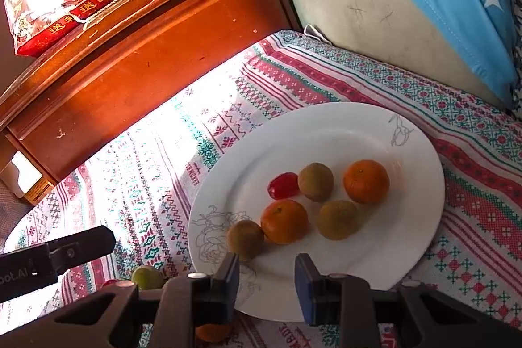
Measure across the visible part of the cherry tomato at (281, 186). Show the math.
Physical size ≈ 2.3 cm
Opposite edges: (267, 189), (297, 183)
Size in the image = √((297 - 267)² + (189 - 183)²) = 31 px
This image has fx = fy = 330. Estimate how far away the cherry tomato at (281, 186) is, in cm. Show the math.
Distance = focal length × physical size / size in the image = 330 × 2.3 / 31 = 24.5 cm
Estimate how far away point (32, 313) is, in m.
0.295
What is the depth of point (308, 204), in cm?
24.9
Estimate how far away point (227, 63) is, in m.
0.443
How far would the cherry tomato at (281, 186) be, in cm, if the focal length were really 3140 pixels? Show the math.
Distance = focal length × physical size / size in the image = 3140 × 2.3 / 31 = 233.0 cm
